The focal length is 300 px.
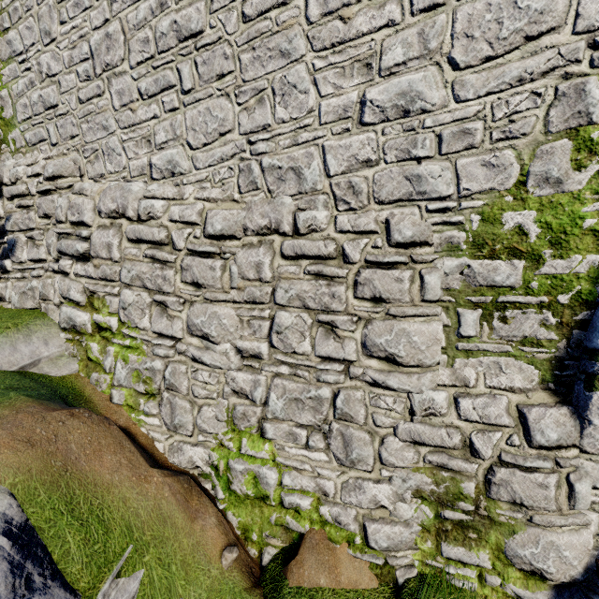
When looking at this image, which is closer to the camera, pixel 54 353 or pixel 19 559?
pixel 19 559

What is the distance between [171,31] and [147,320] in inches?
164

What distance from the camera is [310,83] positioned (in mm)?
3543

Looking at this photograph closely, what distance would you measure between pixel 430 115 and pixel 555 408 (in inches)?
132

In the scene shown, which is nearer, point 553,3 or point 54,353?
point 553,3

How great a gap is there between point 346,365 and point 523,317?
2.03m

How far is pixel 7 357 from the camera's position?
5.01 m

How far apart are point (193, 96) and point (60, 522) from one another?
5386 millimetres

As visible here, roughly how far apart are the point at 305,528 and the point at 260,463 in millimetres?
1039

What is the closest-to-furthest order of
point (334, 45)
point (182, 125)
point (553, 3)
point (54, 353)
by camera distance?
point (553, 3) → point (334, 45) → point (182, 125) → point (54, 353)

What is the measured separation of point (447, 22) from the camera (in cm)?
288

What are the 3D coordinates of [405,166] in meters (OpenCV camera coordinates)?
(1.18, -1.49, 3.34)

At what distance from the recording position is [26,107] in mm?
5875

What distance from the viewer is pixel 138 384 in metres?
5.02

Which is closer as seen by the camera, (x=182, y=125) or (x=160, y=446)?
(x=182, y=125)

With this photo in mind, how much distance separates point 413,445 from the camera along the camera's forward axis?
3691 millimetres

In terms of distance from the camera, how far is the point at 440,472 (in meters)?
3.59

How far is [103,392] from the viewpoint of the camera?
534 cm

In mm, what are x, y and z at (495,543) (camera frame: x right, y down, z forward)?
(2276, 2830, 3477)

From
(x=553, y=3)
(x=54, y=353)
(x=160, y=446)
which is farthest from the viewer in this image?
(x=54, y=353)

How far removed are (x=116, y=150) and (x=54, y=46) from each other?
2076 millimetres

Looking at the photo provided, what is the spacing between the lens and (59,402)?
13.6 ft

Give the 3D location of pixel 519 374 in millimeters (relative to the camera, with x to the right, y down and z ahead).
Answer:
(2487, 850, 3379)
